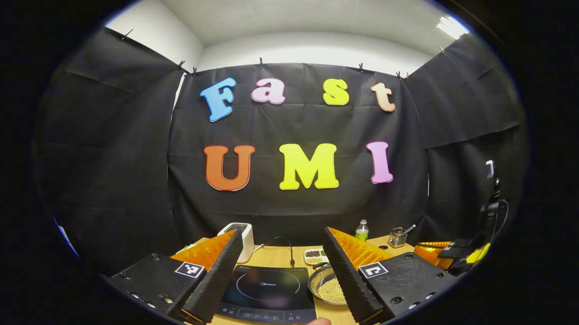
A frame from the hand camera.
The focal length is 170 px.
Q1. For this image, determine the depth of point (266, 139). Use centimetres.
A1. Somewhere near 93.7 cm.

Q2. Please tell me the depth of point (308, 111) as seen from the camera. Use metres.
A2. 0.955 m or so.

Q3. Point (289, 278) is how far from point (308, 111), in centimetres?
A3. My estimate is 98.5 cm.

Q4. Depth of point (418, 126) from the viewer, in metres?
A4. The camera is 0.891 m from point (418, 126).

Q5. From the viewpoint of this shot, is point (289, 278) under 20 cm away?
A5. no

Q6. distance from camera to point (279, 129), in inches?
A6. I'd estimate 37.2 in.

